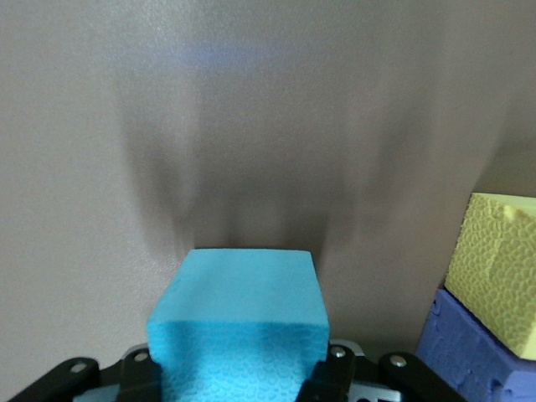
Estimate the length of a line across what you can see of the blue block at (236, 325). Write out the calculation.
True size ≈ 5.7 cm
Endpoints: (146, 325), (328, 325)
Size in pixels = 328 − 146 = 182 px
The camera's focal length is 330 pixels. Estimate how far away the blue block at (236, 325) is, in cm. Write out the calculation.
Depth = focal length × true size ÷ size in pixels = 330 × 5.7 ÷ 182 = 10.3 cm
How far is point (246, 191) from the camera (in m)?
0.162
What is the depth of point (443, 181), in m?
0.171
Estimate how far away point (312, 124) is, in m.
0.155
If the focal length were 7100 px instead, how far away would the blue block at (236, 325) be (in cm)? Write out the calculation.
Depth = focal length × true size ÷ size in pixels = 7100 × 5.7 ÷ 182 = 222.4 cm
